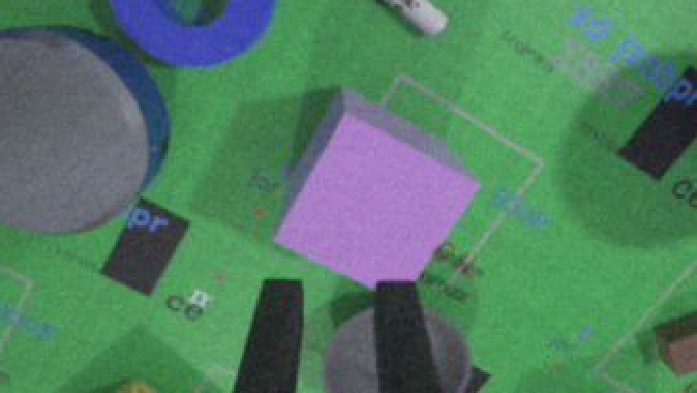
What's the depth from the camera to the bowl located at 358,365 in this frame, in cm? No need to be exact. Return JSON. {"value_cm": 26}
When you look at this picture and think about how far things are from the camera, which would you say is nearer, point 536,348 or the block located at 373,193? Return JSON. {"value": "block located at 373,193"}
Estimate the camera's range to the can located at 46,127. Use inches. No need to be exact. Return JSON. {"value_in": 7}
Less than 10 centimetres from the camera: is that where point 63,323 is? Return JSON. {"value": false}
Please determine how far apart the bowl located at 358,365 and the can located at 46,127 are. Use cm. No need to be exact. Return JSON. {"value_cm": 19}
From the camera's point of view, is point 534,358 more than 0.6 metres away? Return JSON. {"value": false}
